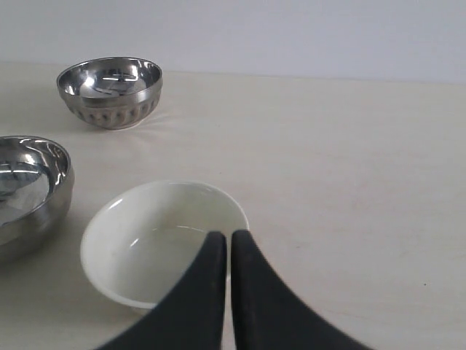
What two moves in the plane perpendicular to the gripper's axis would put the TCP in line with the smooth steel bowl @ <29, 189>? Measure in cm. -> 19.5 cm to the left, 7.9 cm down
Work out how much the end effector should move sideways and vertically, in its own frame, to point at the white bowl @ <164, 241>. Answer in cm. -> 6.2 cm to the left, 12.1 cm down
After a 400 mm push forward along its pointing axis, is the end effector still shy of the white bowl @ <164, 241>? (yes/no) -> No
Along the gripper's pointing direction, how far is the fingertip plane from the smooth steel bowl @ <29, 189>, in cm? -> About 22.3 cm
